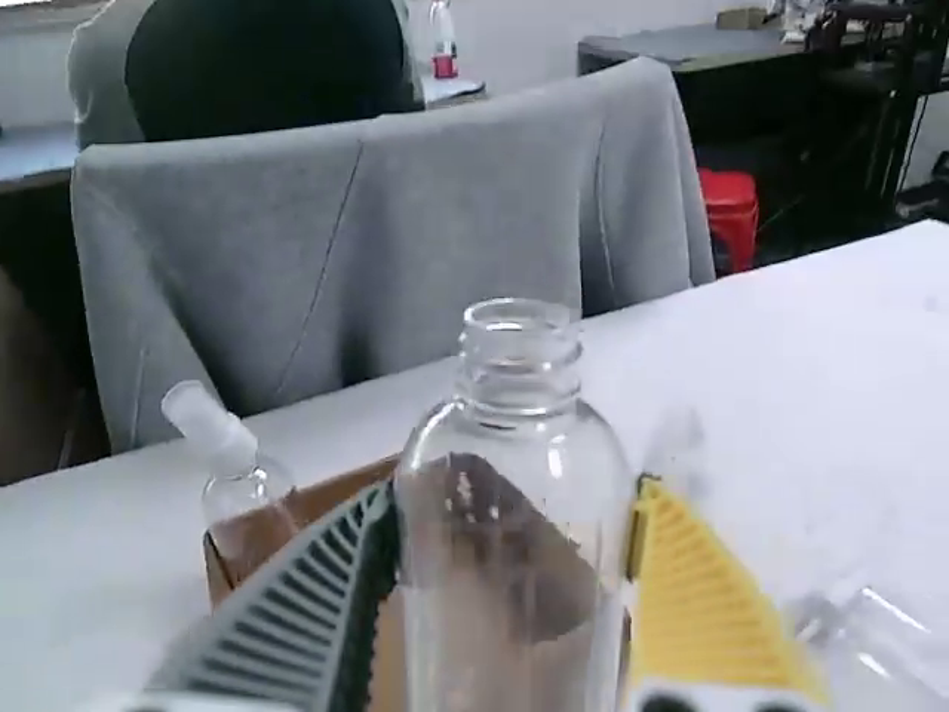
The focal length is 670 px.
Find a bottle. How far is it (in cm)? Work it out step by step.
Position in the image: (515, 478)
Edge pixels: (398, 505), (632, 505)
Size in the image = 632 - 398 = 234 px
Physical size ~ 4.0 cm
Distance = focal length * physical size / size in the image = 670 * 4.0 / 234 = 11.5 cm
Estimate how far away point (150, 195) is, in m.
0.48
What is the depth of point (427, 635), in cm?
12.1
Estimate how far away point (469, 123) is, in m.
0.50
